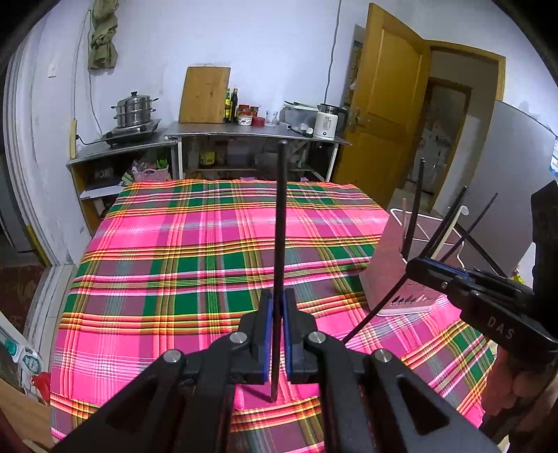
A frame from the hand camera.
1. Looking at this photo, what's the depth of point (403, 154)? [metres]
1.672 m.
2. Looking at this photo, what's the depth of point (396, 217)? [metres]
0.272 m.
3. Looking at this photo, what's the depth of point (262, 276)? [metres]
0.337 m.
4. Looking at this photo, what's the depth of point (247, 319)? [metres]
0.094 m.
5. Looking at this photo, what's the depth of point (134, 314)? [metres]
0.239 m.
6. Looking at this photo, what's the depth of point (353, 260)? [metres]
0.395 m.
